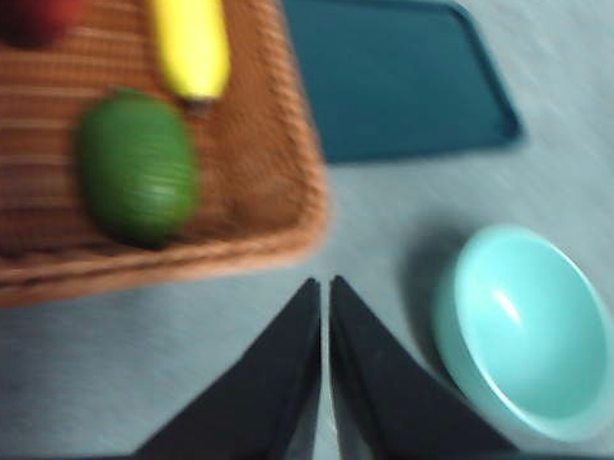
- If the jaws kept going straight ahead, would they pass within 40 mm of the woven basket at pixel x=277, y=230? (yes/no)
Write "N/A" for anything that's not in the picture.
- no
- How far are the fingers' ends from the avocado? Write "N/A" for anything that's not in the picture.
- 174 mm
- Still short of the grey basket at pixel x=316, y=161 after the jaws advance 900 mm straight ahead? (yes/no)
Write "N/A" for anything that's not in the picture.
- N/A
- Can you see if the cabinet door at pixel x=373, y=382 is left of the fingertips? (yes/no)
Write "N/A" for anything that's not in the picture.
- N/A
